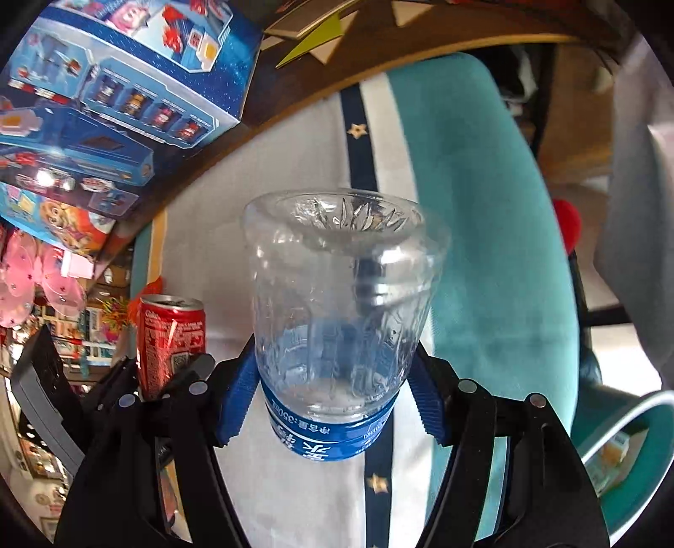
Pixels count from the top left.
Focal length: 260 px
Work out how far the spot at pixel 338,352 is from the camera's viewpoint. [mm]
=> Around 80 mm.
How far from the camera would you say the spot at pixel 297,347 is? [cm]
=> It's about 8 cm away.
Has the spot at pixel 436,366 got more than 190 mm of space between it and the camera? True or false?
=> false
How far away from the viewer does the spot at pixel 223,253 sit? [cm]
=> I'd say 25 cm.
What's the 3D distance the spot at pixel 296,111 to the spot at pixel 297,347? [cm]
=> Roughly 22 cm in a straight line.
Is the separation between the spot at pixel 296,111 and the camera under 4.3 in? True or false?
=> false
